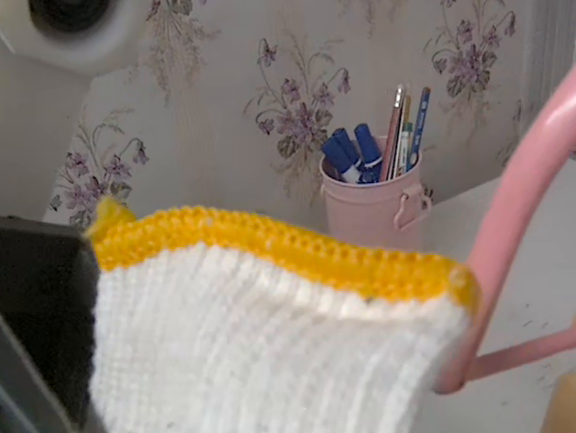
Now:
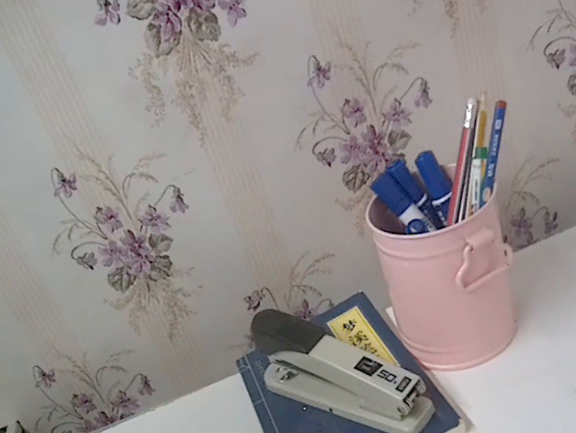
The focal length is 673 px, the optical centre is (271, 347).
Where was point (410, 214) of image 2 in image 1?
[352, 172]
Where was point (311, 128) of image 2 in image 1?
[257, 100]
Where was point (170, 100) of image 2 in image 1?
[143, 62]
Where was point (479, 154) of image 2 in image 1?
[407, 128]
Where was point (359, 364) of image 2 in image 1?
hidden
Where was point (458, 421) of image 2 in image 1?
hidden
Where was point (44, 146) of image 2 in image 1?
hidden
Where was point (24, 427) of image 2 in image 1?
out of view
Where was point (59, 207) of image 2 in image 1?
hidden
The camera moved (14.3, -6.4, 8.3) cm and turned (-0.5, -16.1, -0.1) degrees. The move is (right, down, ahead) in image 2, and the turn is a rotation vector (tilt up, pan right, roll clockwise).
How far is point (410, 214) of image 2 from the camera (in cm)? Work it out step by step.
In image 1: (352, 172)
Lens distortion: small, but non-square pixels can throw off triangulation
Estimated depth ≈ 50.2 cm
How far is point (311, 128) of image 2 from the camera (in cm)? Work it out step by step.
In image 1: (257, 100)
Lens distortion: small, but non-square pixels can throw off triangulation
Estimated depth ≈ 58.8 cm
